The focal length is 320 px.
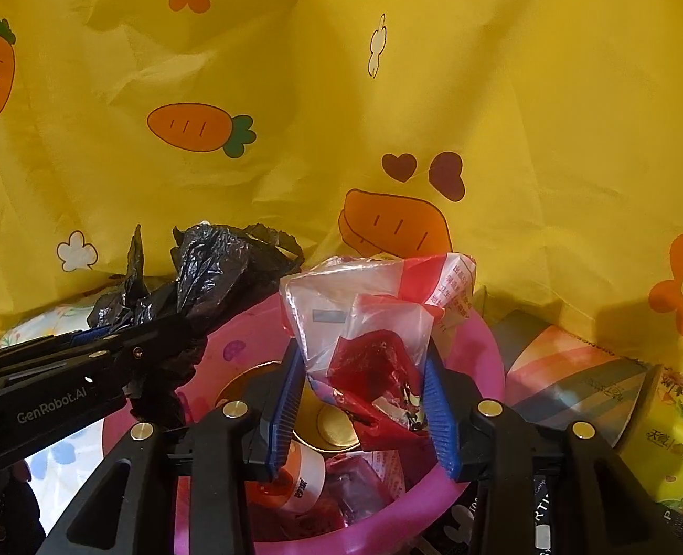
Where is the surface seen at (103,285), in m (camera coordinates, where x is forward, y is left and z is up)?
(0.426, 0.391, -0.015)

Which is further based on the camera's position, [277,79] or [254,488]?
[277,79]

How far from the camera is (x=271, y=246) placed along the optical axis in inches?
7.02

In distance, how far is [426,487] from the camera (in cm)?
9.5

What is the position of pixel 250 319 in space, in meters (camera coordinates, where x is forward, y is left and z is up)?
(0.274, 0.079, -0.037)

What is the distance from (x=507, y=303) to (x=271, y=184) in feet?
1.253

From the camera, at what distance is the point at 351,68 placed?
32.1 cm

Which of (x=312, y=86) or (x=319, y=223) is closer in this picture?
(x=312, y=86)

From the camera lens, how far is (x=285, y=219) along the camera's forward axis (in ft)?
1.716

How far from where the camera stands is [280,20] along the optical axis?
358mm

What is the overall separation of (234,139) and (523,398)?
487mm

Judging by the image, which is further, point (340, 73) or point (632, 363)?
point (340, 73)

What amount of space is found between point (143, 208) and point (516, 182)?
47.6cm

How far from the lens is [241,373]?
27.1 centimetres

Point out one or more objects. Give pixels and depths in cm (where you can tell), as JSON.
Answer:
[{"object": "clear-and-red plastic wrapper", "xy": [362, 324]}, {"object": "pink basin", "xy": [473, 340], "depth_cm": 16.5}, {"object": "yellow carrot-print cloth", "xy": [545, 110], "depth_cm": 18.2}]

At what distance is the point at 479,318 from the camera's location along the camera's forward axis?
180mm

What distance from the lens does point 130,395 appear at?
0.122m

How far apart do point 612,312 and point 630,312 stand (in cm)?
1.7
